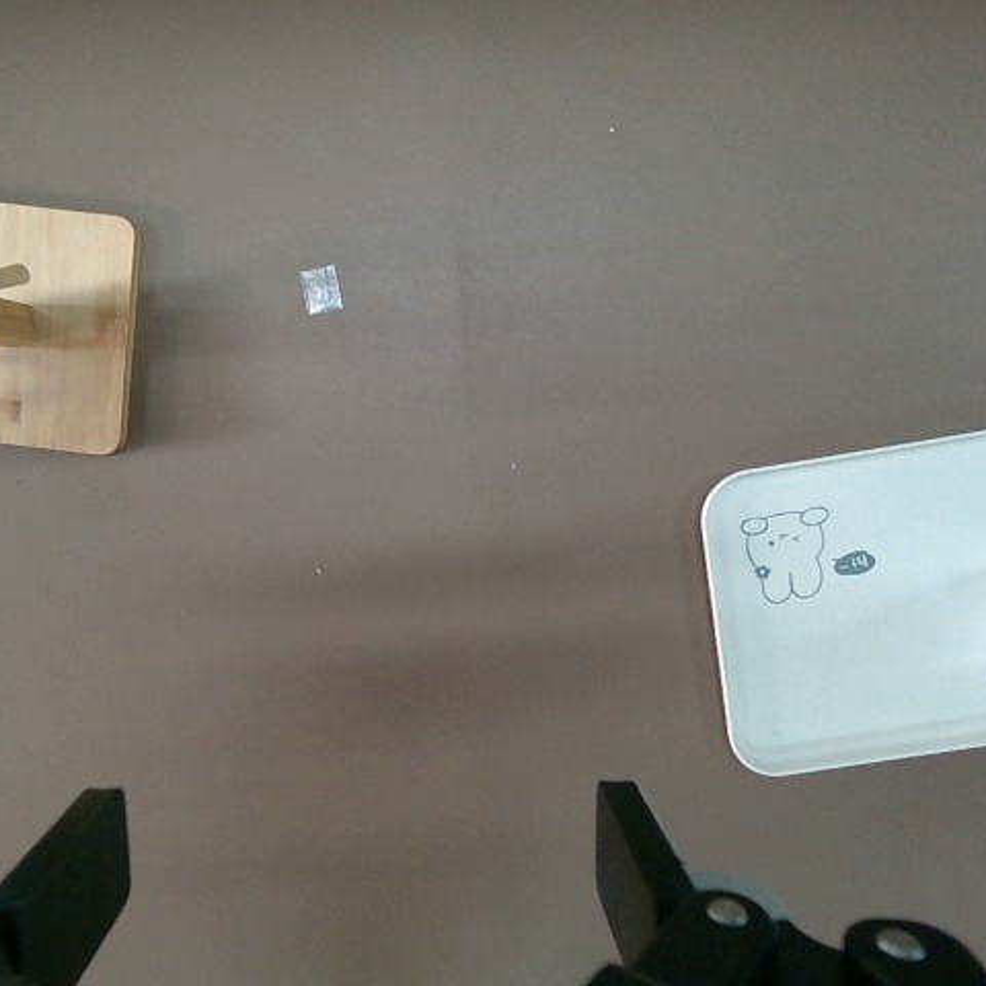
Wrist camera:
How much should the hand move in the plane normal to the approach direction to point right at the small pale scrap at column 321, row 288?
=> Left: 5.4 centimetres; up: 17.2 centimetres.
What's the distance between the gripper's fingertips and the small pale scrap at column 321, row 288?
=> About 42.3 centimetres.
